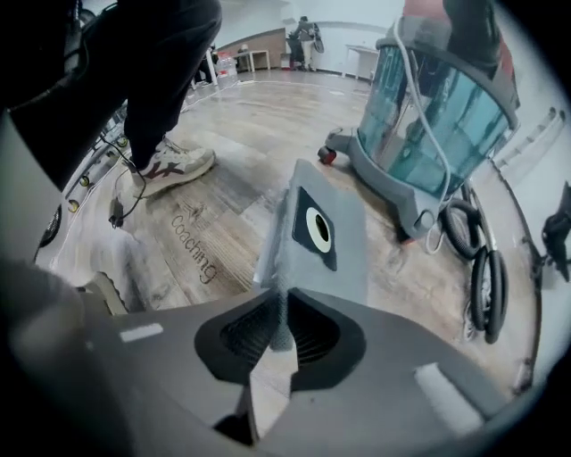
the spot at pixel 255,292 or the spot at pixel 208,200 farther away:
spot at pixel 208,200
the spot at pixel 351,116 depth estimate (mm):
611
the spot at pixel 335,306/the spot at pixel 225,255 closer to camera:
spot at pixel 335,306
range the spot at pixel 255,292 to the spot at pixel 335,306 (mm):
59
the spot at pixel 238,145 to the spot at pixel 189,245 depth separation (mm):
183
distance from the spot at pixel 351,116 to the spot at pixel 208,200 (mm):
848
